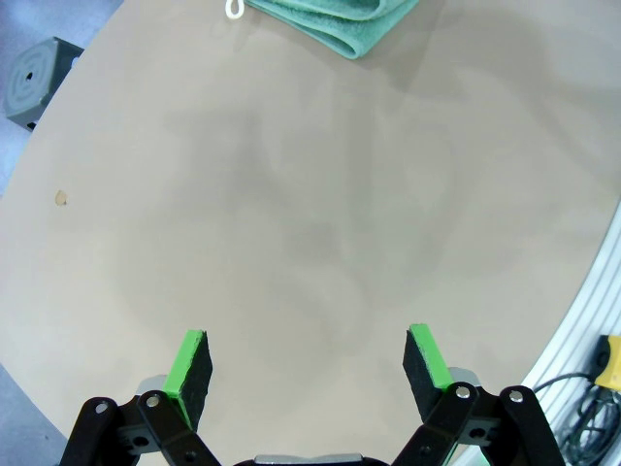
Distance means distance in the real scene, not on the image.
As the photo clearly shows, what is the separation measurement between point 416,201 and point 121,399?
0.35 m

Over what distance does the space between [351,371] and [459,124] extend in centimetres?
24.4

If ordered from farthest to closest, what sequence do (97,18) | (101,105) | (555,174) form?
(97,18) → (101,105) → (555,174)

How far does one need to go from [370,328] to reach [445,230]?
108 millimetres

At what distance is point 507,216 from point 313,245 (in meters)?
0.18

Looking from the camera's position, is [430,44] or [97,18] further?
[97,18]

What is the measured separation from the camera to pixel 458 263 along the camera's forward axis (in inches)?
11.52

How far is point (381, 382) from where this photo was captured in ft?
0.97

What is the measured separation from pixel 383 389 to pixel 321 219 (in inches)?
6.44

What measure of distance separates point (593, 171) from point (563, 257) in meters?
0.10

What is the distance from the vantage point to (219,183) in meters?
0.30

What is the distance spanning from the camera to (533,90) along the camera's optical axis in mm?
288

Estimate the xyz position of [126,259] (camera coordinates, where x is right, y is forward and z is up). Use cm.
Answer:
(-17.5, 30.6, -2.0)

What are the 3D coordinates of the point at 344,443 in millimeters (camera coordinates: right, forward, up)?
(34, 297, -196)

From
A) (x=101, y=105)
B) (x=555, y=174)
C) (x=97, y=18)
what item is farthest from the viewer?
(x=97, y=18)

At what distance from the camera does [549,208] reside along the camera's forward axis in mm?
288

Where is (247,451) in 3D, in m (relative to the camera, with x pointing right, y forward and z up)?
(-0.061, 0.301, -0.211)

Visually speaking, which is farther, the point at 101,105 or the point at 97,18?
the point at 97,18

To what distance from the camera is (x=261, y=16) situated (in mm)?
300

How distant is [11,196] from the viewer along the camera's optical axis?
314mm

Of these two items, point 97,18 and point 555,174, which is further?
point 97,18

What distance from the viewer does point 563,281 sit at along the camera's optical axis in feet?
0.94

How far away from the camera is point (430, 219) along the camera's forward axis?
0.29 meters
